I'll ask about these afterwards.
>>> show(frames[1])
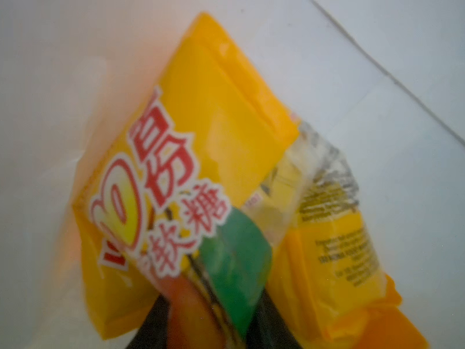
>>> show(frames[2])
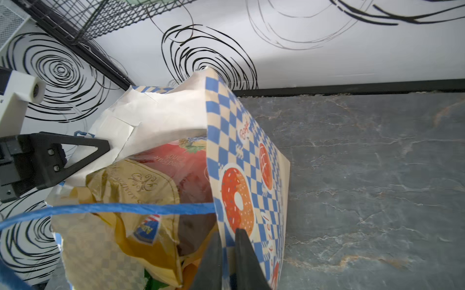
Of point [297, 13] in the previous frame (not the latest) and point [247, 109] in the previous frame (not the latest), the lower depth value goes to point [247, 109] in the previous frame (not the latest).
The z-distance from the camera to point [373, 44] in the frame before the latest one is 8.5 centimeters.
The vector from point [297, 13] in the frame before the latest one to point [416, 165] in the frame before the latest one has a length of 8.3 centimeters.
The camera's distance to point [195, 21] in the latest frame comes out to 38.1 centimeters.
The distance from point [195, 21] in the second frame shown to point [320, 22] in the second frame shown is 26.6 centimeters.
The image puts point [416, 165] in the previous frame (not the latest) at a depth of 9.9 centimeters.
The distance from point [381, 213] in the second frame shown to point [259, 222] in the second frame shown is 25.5 centimeters.
